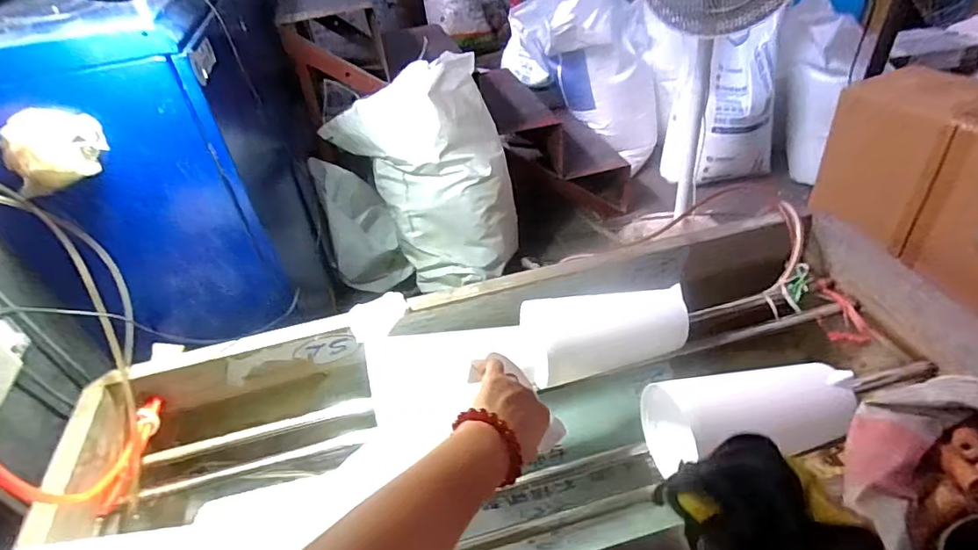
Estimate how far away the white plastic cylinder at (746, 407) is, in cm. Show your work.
Endpoints: (642, 432), (856, 396)
True size ≈ 27.9 cm
Apparent size = √((856 - 642)² + (432 - 396)²) = 217 px
Focal length ≈ 530 px
Depth = focal length · true size / apparent size = 530 · 27.9 / 217 = 68.1 cm
